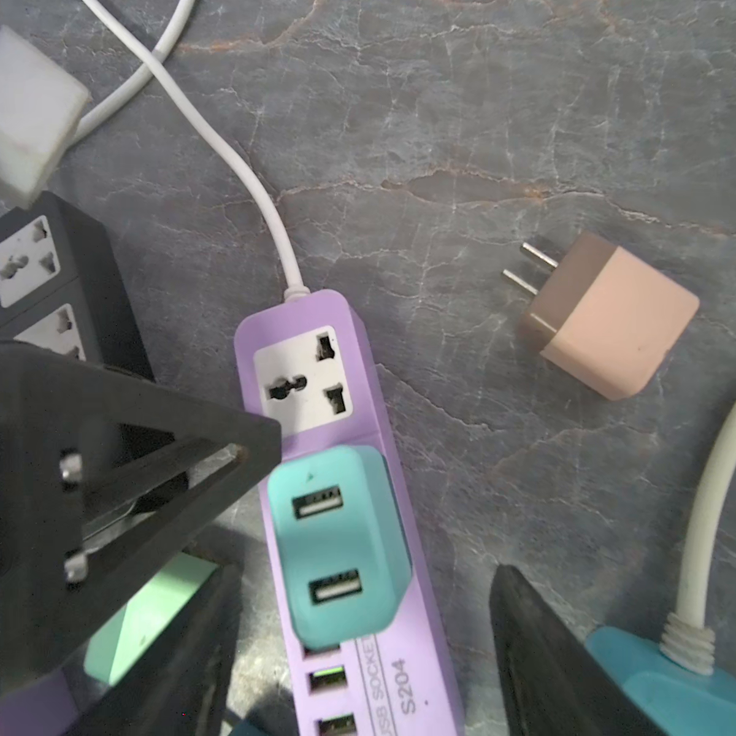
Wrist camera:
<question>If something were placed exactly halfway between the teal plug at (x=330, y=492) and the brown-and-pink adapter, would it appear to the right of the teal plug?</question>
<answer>Yes</answer>
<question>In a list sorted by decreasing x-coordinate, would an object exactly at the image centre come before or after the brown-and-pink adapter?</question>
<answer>After</answer>
